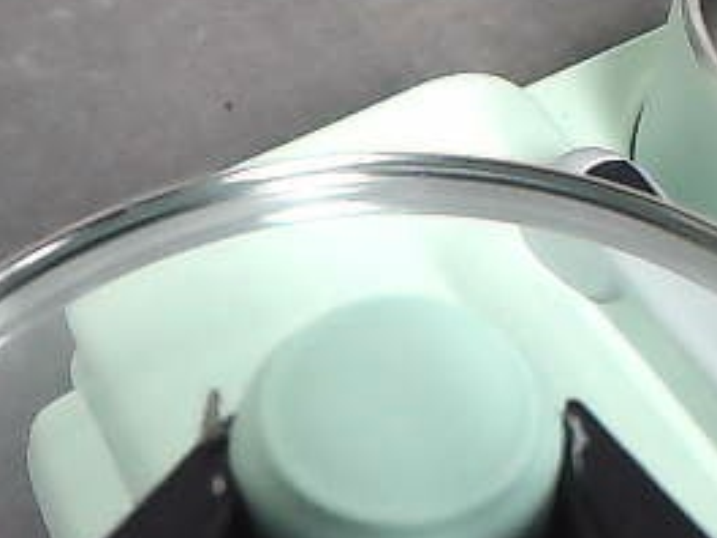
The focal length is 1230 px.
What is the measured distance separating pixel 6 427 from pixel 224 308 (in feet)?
0.113

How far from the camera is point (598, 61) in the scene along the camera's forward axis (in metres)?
0.445

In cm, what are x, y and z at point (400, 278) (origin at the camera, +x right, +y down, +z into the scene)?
(0.7, 0.1, 19.5)

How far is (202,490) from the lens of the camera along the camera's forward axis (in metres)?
0.104

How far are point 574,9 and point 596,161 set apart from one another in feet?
0.715

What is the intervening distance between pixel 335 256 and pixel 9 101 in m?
0.347

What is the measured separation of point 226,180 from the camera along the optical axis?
0.603 feet

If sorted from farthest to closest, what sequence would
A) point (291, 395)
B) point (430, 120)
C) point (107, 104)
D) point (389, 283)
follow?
point (107, 104), point (430, 120), point (389, 283), point (291, 395)

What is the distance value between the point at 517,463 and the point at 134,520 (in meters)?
0.032

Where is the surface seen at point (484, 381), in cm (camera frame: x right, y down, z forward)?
(1.2, 1.0, 11.3)

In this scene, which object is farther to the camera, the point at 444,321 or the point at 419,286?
the point at 419,286

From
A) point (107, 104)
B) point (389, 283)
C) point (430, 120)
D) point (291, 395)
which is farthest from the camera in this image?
point (107, 104)

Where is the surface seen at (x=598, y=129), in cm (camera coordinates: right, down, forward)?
(8.4, -4.9, 42.8)

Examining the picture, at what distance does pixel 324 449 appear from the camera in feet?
0.354

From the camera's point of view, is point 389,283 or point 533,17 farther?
point 533,17

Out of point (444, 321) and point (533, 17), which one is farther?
point (533, 17)

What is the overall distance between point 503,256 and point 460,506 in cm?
9.6

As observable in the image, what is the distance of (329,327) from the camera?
11.8 centimetres

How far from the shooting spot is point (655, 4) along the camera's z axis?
0.537 meters

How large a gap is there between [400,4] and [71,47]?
142 mm

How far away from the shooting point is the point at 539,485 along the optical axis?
0.103m

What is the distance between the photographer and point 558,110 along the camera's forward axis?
431 mm

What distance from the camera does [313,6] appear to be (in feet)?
1.746
